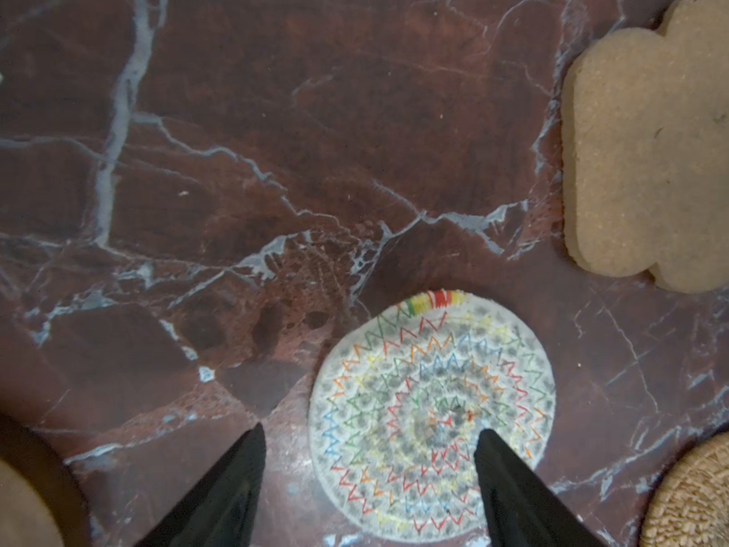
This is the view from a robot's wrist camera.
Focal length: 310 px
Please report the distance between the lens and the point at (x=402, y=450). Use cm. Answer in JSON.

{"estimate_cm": 12.9}

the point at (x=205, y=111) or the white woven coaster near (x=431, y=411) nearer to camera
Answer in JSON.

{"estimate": "point at (x=205, y=111)"}

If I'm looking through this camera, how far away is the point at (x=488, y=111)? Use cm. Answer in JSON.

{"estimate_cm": 11.9}

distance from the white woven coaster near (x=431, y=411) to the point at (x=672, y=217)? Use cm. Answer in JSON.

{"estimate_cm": 13.1}

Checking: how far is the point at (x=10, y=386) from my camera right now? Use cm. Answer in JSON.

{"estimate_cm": 10.9}

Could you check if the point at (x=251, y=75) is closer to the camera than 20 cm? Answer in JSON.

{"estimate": true}

